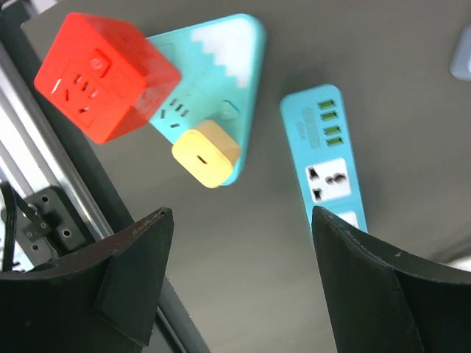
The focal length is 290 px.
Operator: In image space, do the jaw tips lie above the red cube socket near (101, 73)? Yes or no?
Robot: No.
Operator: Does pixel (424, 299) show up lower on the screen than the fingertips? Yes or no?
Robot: Yes.
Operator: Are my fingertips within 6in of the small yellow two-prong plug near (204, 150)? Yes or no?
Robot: Yes.
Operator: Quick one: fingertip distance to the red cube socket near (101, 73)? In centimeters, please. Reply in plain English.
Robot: The red cube socket near (101, 73) sits 12.0cm from the gripper's fingertips.
